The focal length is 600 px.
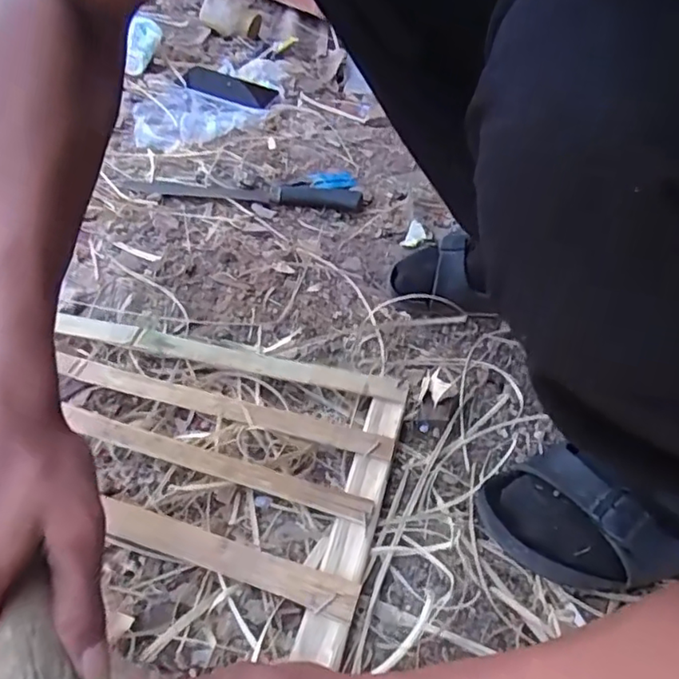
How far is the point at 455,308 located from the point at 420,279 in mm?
46

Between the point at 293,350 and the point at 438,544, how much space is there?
219mm

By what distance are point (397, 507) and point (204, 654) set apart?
162 mm

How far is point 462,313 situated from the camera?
59.9cm

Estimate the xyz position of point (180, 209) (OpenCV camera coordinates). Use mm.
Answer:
(-191, -155, 719)

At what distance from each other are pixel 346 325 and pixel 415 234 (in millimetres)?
183

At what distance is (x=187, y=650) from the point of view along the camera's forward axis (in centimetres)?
35.8

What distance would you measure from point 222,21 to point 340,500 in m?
1.02

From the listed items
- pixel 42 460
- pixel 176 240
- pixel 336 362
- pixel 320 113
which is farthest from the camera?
pixel 320 113

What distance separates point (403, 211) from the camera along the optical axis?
74.8 cm

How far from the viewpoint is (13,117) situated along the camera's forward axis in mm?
289

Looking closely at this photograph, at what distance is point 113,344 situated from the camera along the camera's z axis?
51.7 centimetres

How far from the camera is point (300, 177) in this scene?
0.81 m

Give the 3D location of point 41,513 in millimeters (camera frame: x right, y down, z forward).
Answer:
(-121, 71, 244)

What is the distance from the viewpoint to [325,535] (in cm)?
41.2

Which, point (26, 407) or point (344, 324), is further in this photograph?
point (344, 324)

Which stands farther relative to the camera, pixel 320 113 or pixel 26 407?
pixel 320 113

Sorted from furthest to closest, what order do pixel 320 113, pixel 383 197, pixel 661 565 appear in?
pixel 320 113 → pixel 383 197 → pixel 661 565

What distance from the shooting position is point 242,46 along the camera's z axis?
3.739 feet

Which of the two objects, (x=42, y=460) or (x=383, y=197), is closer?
(x=42, y=460)

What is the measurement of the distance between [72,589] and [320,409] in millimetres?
270

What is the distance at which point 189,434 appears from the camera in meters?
0.47

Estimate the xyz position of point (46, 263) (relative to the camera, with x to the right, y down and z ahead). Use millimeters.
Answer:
(-141, -37, 288)
